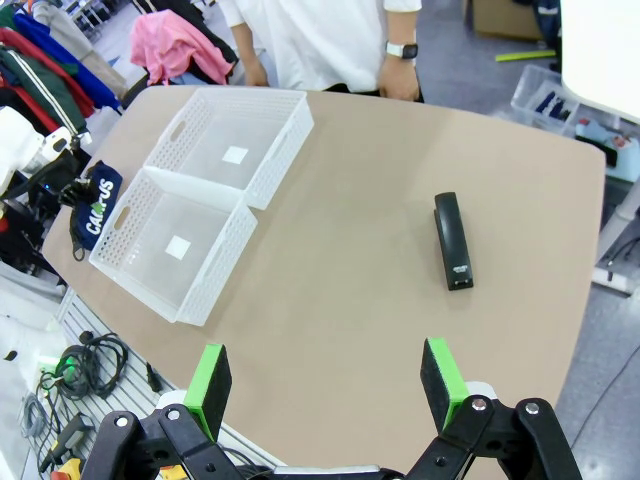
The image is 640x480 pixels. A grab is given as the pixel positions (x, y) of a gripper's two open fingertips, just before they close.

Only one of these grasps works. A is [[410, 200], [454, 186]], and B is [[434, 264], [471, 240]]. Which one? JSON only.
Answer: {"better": "B", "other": "misses"}

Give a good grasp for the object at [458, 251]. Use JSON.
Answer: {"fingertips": [[433, 247], [471, 241]]}

